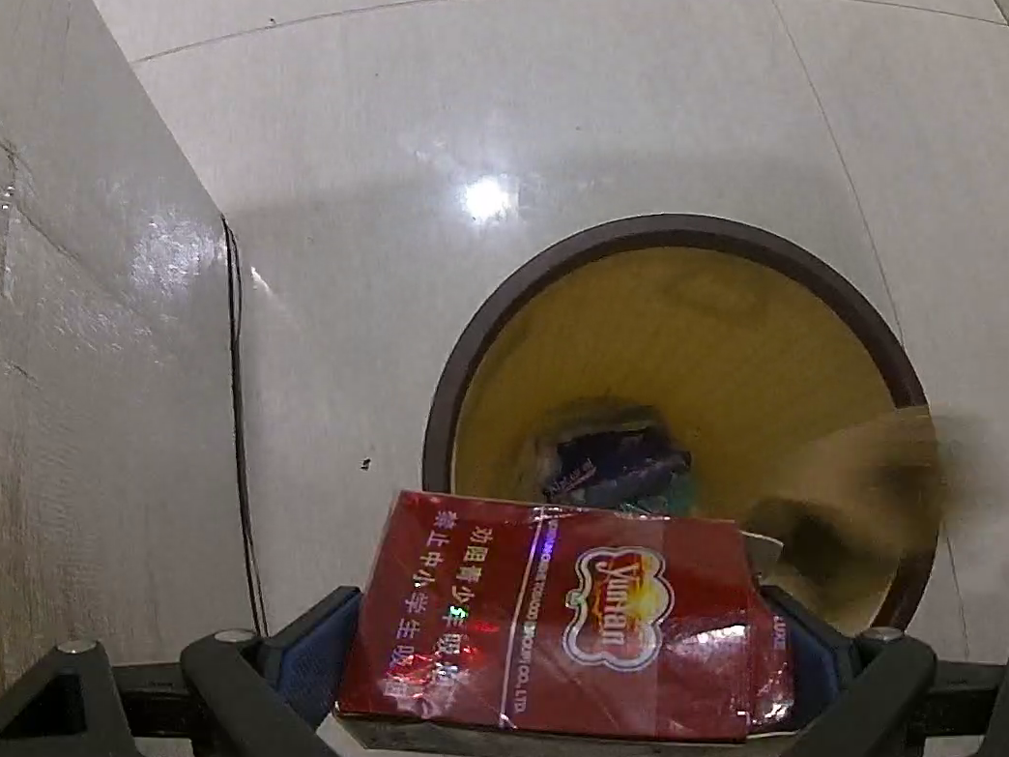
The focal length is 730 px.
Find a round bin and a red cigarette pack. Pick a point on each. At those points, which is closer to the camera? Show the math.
Round bin: at (455, 393), depth ≈ 30.4 cm
Red cigarette pack: at (562, 621), depth ≈ 12.6 cm
Comparison: 12.6 < 30.4
Closer: red cigarette pack
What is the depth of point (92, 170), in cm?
26.9
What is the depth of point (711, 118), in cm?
64.7
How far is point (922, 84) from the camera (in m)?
0.700
